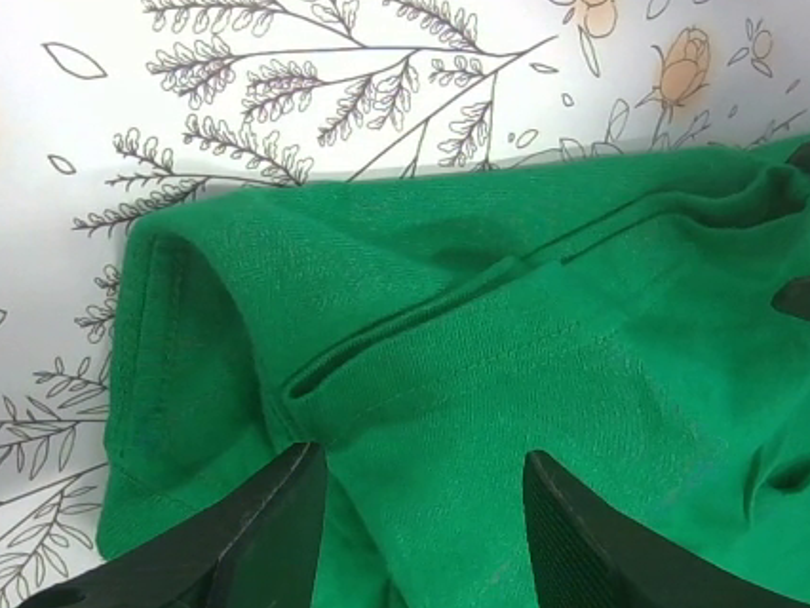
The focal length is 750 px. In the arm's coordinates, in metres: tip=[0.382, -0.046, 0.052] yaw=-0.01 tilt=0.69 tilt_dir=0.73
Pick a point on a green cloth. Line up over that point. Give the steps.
Green cloth: at (442, 327)
Spot straight below the gripper: (386, 436)
Error right in the image ≈ 0.011 m
Error up in the image ≈ 0.024 m
Image right, in the arm's axes = (cos(yaw), sin(yaw)) = (cos(-0.01), sin(-0.01)) = (1.000, -0.010)
Image up, in the arm's axes = (-sin(yaw), cos(yaw)) = (0.010, 1.000)
Move = error right · image right + error up · image up = 0.011 · (1.000, -0.010) + 0.024 · (0.010, 1.000) = (0.011, 0.024) m
Goal = tip + move = (0.382, -0.046) + (0.011, 0.024) = (0.393, -0.022) m
Distance to move = √(0.011² + 0.024²) = 0.026 m
Lined up before moving (within 0.02 m)? 0.026 ≥ 0.02, so no
